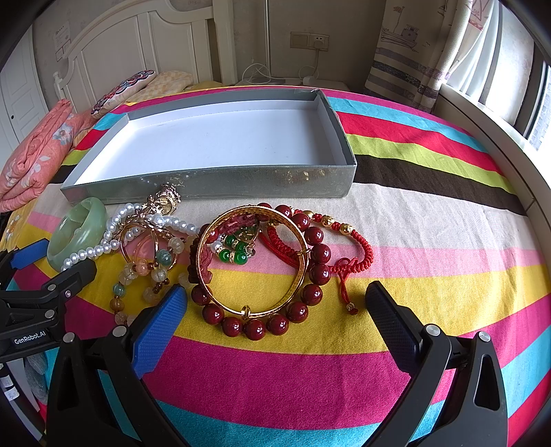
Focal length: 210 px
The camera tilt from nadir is 37°.
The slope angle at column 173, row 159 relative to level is 0°.
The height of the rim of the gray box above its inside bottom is 2.7 cm.
